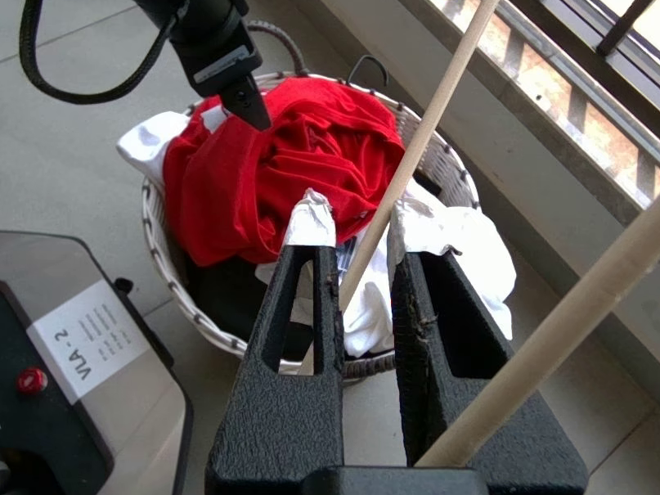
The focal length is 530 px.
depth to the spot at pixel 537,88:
75.5 cm.
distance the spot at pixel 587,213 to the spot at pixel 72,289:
68.9 cm.
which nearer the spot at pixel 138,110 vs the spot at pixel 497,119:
The spot at pixel 497,119.
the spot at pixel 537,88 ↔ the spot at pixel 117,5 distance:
83.6 cm.
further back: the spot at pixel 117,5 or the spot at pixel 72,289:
The spot at pixel 117,5.
